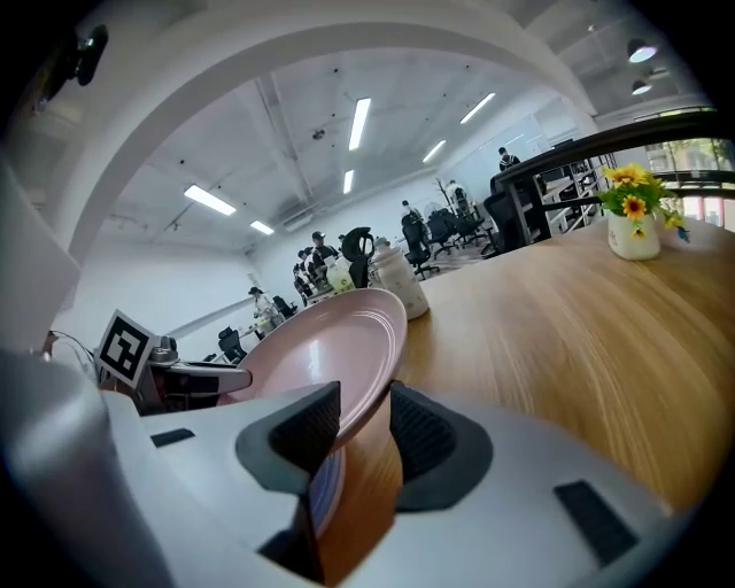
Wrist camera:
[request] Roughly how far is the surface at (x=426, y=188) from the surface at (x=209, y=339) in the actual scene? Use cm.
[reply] Approximately 769 cm.
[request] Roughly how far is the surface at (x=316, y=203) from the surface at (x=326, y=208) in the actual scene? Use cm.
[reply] Approximately 38 cm.
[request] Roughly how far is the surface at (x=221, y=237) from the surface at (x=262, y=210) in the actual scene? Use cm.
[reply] Approximately 135 cm.
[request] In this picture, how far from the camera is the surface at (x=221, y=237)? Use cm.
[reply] 370 cm from the camera.
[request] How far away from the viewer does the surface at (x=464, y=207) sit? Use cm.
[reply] Maybe 390 cm.
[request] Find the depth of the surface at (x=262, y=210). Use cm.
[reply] 413 cm, roughly.
